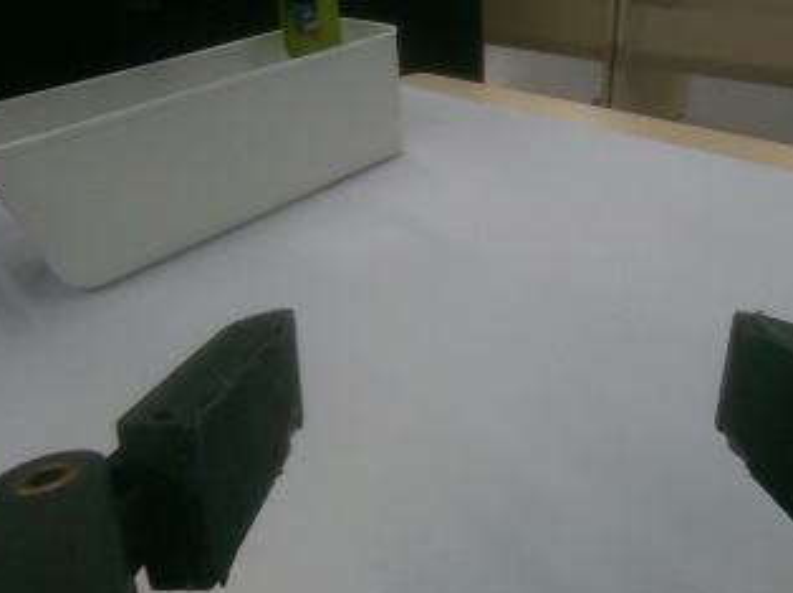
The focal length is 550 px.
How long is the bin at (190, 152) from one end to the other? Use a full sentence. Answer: The estimated length of the bin at (190, 152) is 10.1 in.
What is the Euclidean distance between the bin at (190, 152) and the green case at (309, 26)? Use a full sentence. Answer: The distance from the bin at (190, 152) to the green case at (309, 26) is 5.5 in.
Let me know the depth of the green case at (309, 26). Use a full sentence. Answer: The green case at (309, 26) lies at roughly 15.7 in from the camera.
